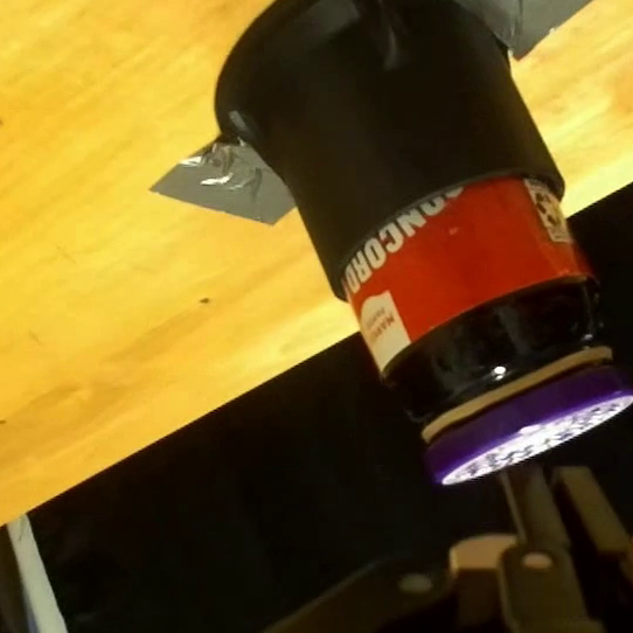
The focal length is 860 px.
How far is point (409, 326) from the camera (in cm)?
24.2
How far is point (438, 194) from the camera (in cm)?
24.1
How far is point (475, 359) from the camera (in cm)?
23.7
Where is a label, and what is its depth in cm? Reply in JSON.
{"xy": [479, 244], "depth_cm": 23.8}
